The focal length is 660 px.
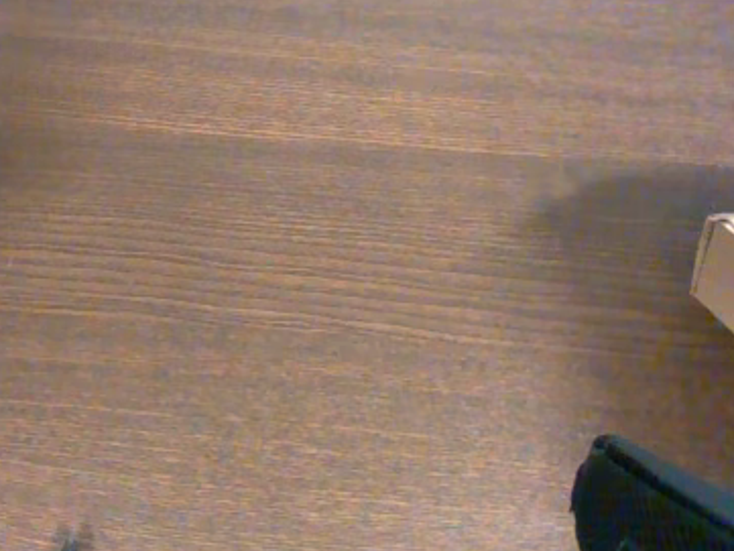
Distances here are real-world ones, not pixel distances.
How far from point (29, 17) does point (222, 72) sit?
5.00 inches

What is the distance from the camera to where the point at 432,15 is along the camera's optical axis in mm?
393

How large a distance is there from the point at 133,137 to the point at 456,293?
0.627 ft

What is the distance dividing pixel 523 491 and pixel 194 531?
14.5 cm

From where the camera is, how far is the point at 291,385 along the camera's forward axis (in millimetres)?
311

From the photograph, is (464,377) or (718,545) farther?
(464,377)

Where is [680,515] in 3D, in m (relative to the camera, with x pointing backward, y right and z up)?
(-0.080, 0.034, -0.027)

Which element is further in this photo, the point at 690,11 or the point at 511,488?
the point at 690,11

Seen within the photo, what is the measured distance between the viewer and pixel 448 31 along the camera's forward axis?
39.0 centimetres

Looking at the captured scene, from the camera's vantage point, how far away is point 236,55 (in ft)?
1.215

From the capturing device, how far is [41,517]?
0.279m

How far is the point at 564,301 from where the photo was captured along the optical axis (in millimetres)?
339

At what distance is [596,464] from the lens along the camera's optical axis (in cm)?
9.8

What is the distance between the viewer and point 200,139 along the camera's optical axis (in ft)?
1.148

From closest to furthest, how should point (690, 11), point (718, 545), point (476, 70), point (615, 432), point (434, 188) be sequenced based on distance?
point (718, 545) → point (615, 432) → point (434, 188) → point (476, 70) → point (690, 11)

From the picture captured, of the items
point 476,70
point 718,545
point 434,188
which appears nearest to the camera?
point 718,545

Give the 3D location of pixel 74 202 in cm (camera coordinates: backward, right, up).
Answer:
(-33.0, -15.5, 3.8)

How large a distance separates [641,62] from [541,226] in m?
0.125

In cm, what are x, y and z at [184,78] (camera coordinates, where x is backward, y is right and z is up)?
(-36.2, -10.5, 11.3)

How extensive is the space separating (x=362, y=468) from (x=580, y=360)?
0.115m

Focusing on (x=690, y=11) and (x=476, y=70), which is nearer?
(x=476, y=70)

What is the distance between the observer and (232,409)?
30.4 centimetres

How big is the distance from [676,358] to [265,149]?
0.226 m
